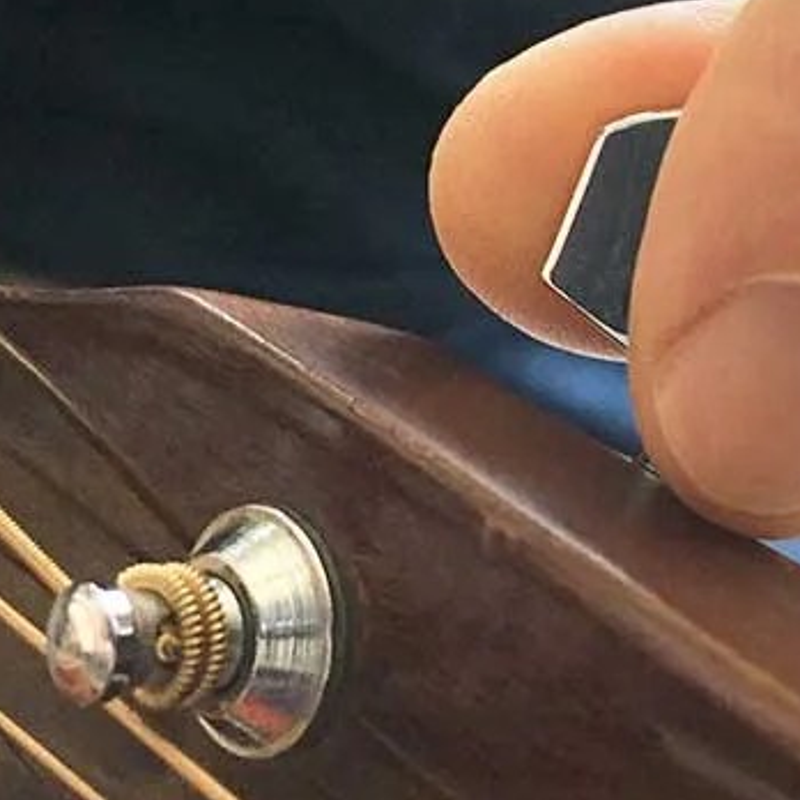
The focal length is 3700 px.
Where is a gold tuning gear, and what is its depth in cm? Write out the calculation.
Position in the image: (210, 633)
Edge pixels: (47, 654), (339, 619)
Apparent span = √((339 - 47)² + (654 - 619)²) = 294 px
Real span ≈ 1.7 cm
Depth = focal length × real span / apparent span = 3700 × 1.7 / 294 = 21.4 cm
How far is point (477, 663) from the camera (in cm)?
20.6
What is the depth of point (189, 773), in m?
0.23
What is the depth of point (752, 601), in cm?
19.8
